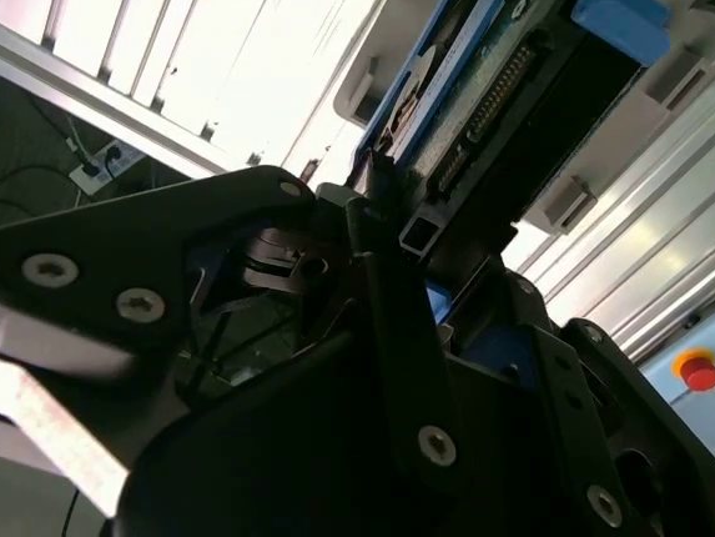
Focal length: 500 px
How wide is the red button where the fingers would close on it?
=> roughly 0.028 m
